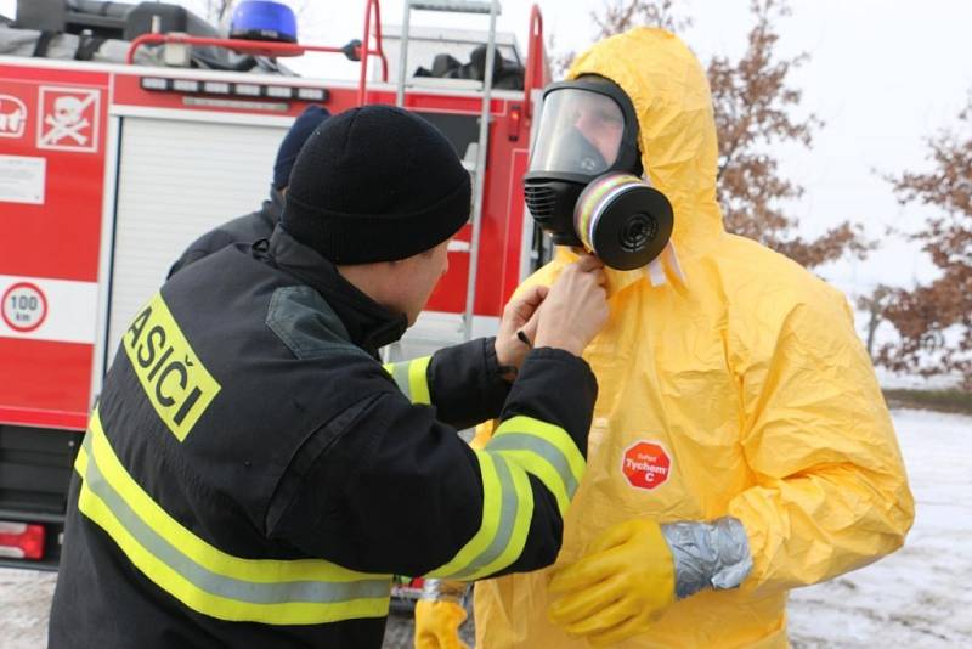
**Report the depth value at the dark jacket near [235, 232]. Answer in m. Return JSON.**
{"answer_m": 2.8}

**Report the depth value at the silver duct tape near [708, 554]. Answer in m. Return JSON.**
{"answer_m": 1.7}

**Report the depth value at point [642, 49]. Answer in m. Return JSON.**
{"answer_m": 1.9}

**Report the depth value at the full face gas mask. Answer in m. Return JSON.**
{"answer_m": 1.8}

